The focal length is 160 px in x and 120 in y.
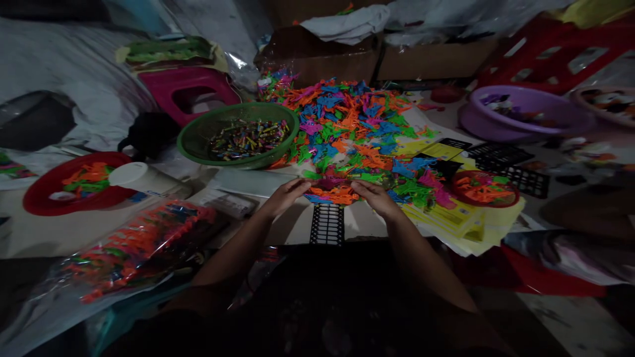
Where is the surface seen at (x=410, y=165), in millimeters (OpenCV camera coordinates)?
(293, -51, 461)

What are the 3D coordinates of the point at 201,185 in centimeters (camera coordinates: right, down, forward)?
(-37.0, 3.0, 53.5)

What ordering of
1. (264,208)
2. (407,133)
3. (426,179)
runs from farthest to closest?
(407,133) → (426,179) → (264,208)

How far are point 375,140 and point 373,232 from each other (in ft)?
1.409

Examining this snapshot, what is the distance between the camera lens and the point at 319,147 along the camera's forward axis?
1.798 feet

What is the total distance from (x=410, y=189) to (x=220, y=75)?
828 millimetres

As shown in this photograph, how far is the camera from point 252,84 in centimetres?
81.6

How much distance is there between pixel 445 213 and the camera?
0.410m

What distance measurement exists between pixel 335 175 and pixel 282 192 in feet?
0.674

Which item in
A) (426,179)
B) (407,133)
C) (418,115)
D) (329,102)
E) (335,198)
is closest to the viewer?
(335,198)

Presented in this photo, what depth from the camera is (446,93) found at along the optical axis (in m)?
0.747

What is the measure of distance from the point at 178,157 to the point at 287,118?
0.411 metres

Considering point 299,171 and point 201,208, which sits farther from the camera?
point 299,171

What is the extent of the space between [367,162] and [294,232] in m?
0.351

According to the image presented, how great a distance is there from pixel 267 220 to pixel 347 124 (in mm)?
488

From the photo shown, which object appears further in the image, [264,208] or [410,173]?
[410,173]

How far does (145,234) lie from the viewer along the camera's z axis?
32.0 cm

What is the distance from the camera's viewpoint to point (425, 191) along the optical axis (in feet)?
1.428

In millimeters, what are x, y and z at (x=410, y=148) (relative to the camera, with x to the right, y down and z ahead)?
(359, -146, 563)

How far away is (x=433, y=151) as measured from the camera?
1.725 feet

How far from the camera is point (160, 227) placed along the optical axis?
0.328 meters

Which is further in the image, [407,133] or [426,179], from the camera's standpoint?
[407,133]

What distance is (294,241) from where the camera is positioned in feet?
1.304
